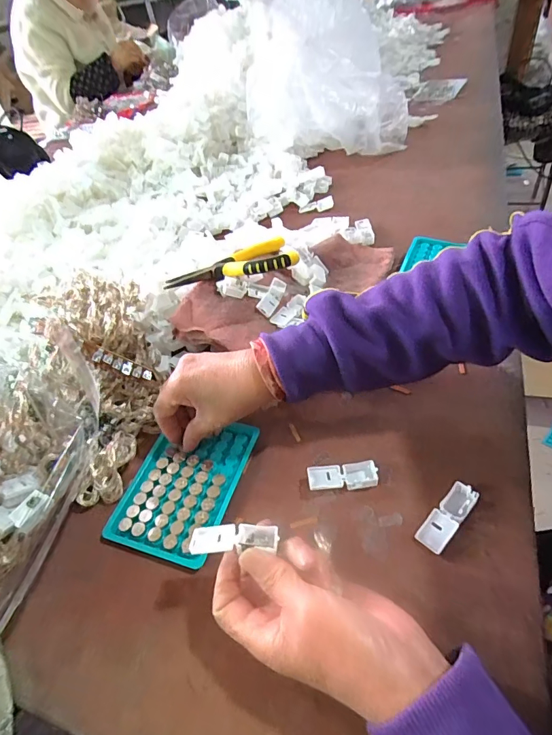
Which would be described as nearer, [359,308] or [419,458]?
[359,308]

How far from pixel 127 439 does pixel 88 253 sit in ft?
1.167

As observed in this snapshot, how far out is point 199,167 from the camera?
0.803 m

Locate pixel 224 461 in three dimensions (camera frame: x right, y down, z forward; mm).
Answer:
(-46, 85, 382)

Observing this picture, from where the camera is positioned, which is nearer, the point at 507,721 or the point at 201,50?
the point at 507,721

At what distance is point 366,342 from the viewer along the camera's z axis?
1.066 feet

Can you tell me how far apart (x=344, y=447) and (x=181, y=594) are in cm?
17.4

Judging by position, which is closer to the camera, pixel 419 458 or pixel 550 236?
pixel 550 236

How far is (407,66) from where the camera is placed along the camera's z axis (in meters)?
1.118

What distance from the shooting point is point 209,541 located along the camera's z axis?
0.899 ft

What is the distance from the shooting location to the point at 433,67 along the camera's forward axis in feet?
3.649

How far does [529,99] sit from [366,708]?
190.3 cm

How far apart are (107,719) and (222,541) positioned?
0.432 feet

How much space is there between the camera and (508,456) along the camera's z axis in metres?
0.353

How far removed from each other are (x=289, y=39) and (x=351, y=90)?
0.131 meters

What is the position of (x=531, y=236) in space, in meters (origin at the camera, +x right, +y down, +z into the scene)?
(0.175, -0.090, 0.292)

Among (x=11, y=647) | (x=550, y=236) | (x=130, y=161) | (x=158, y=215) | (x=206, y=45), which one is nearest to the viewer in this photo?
(x=550, y=236)

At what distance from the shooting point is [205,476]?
0.372 m

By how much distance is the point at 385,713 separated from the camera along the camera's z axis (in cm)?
20.2

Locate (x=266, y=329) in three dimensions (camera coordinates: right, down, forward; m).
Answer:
(-0.010, -0.042, 0.467)

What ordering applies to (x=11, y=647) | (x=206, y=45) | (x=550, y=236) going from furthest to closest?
(x=206, y=45) > (x=11, y=647) > (x=550, y=236)

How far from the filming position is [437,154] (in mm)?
779

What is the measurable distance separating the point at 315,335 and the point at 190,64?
42.65 inches
